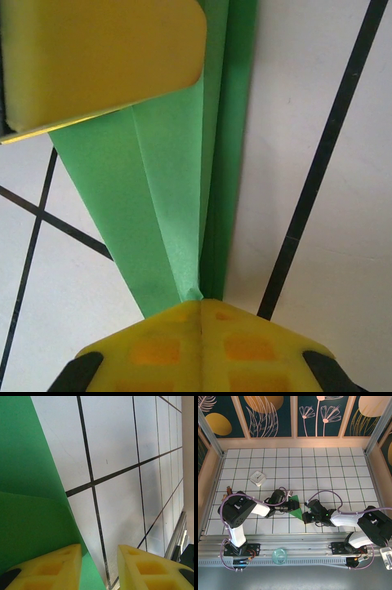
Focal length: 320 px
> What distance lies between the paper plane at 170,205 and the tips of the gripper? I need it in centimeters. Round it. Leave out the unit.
3
